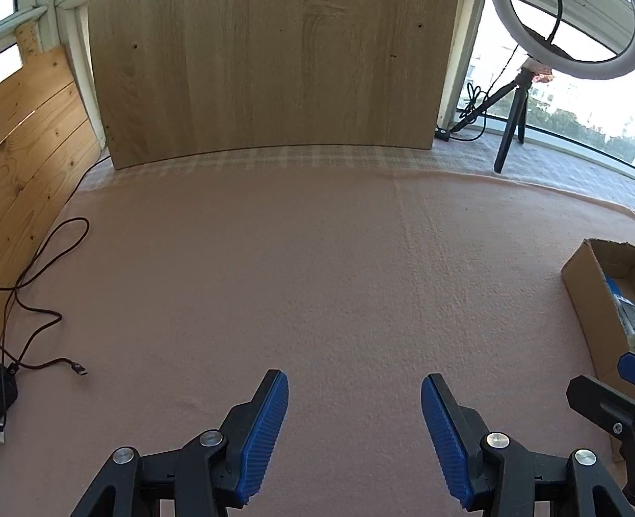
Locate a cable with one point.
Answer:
[20,303]

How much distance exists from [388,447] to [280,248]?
225mm

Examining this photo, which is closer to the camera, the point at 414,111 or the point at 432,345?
the point at 432,345

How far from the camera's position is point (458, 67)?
0.438 metres

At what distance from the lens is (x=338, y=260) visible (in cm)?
32.8

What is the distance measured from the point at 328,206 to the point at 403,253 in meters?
0.111

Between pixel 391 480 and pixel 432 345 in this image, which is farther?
pixel 432 345

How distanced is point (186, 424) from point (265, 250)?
194 mm

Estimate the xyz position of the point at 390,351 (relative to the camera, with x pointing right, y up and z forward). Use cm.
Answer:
(6.3, -8.1, 26.1)

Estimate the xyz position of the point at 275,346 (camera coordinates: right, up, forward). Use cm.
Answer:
(-3.8, -7.6, 26.7)

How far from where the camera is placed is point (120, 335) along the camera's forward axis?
274mm

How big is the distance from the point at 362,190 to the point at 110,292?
1.107 ft

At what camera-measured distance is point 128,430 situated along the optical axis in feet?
0.699

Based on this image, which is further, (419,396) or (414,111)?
(414,111)

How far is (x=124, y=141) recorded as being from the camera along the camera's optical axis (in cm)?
44.3

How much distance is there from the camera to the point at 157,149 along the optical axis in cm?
46.2

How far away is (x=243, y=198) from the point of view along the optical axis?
0.397 metres

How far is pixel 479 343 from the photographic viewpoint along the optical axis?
0.263 m
